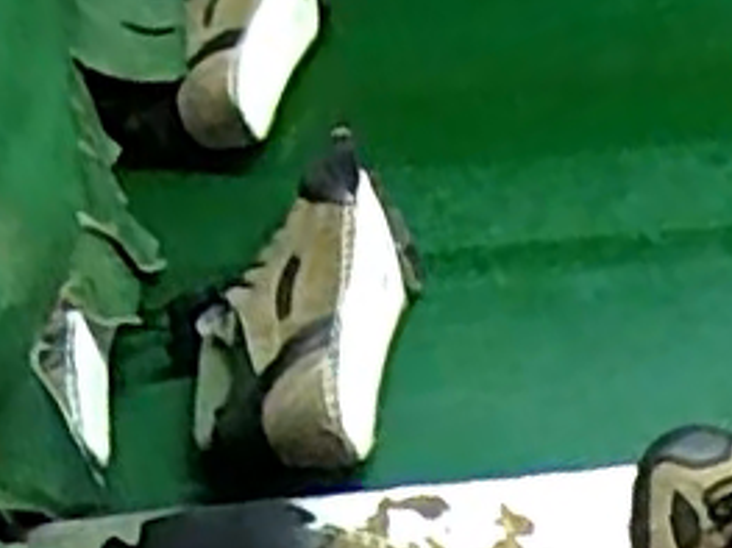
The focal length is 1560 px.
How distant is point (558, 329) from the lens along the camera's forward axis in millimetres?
1058

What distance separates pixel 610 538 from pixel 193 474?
28.2cm

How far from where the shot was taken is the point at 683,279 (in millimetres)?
1051

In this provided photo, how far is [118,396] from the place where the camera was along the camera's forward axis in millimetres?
1027

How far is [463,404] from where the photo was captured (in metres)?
0.987

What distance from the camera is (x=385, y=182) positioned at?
45.18 inches

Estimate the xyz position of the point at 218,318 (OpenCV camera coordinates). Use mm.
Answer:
(-98, 30, 1027)

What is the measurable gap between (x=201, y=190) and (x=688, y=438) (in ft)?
1.527

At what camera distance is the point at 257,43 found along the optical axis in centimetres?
123.2

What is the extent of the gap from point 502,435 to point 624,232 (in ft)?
0.780

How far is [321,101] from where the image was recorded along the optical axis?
1247 millimetres

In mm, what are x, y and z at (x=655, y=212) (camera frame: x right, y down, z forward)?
(210, -44, 1143)

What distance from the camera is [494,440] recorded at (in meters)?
0.963

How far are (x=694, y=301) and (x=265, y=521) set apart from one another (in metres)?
0.379

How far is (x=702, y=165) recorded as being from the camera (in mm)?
1167

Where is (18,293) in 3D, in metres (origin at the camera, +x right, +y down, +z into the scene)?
(-0.207, 0.012, 0.919)
